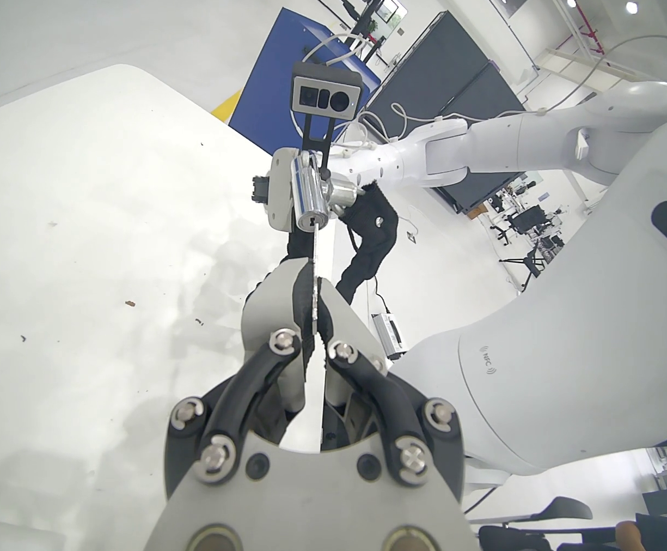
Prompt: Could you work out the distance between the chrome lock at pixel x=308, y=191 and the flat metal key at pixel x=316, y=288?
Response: 5.9 cm

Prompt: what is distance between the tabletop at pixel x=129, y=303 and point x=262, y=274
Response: 19.9 cm

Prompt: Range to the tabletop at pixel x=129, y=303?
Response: 28.9 cm

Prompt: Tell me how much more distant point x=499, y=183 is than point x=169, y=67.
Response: 223.1 cm

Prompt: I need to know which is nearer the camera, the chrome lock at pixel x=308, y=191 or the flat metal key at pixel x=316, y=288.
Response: the flat metal key

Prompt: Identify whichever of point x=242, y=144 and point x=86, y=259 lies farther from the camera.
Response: point x=242, y=144

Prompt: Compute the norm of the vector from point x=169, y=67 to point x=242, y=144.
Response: 180.5 cm

